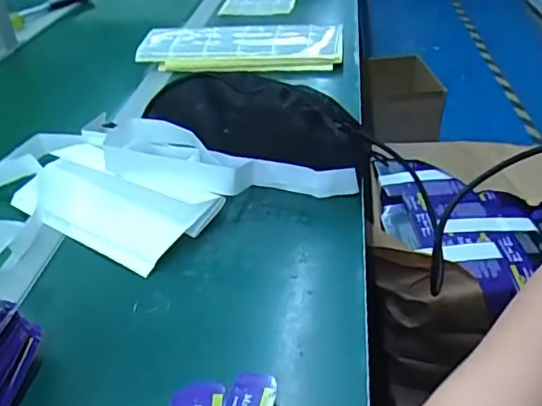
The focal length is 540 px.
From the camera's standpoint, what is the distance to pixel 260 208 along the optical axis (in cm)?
56.9

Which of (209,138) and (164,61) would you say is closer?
(209,138)

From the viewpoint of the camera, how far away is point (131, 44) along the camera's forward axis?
3.010 ft

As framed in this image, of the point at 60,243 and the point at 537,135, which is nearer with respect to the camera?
the point at 60,243

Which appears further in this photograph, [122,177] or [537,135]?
[537,135]

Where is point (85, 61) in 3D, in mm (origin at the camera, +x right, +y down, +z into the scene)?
(-324, -246, 946)

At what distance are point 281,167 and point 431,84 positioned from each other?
1689 mm

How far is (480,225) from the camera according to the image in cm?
78.8

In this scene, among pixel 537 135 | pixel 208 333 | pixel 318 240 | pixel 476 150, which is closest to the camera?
pixel 208 333

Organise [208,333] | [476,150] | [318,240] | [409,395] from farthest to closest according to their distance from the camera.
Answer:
[476,150], [409,395], [318,240], [208,333]

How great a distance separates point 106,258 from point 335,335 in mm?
233

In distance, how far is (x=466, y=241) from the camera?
0.752 meters

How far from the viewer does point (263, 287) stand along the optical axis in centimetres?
47.7

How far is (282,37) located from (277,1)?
0.292 metres

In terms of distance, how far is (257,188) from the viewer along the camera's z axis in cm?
59.8

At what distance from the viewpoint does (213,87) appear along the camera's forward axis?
0.617 metres

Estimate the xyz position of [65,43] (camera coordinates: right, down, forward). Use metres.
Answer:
(-0.361, -0.281, 0.955)

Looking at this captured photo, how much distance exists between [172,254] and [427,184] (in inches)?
20.16

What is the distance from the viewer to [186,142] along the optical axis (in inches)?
24.15

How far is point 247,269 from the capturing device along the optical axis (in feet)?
1.637

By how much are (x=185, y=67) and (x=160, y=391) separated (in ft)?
2.022

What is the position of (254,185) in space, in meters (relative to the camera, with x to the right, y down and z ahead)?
(-0.018, -0.019, 0.601)

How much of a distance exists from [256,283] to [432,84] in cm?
181.7
